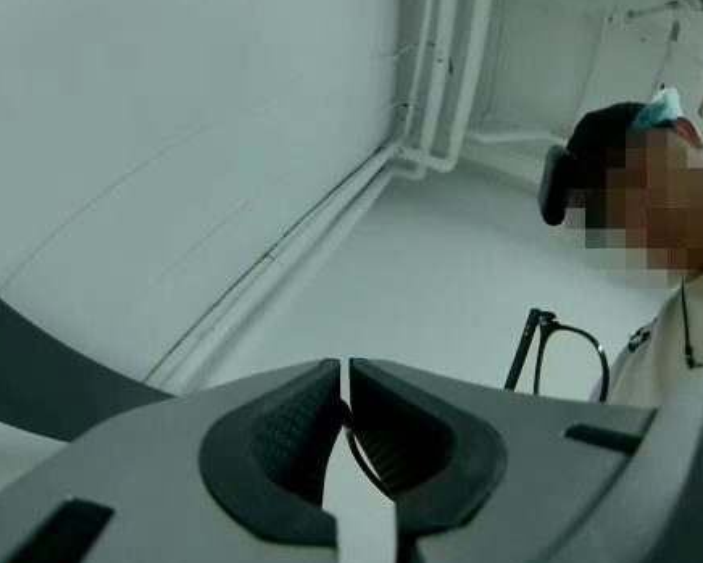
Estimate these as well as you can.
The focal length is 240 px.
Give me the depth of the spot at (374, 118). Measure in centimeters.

119.3 centimeters

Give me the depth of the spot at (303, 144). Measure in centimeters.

80.8 centimeters

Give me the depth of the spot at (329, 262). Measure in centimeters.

126.2 centimeters

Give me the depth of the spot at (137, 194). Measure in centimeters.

39.2 centimeters

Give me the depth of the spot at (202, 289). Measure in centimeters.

69.9 centimeters

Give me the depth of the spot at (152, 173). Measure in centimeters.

39.9 centimeters

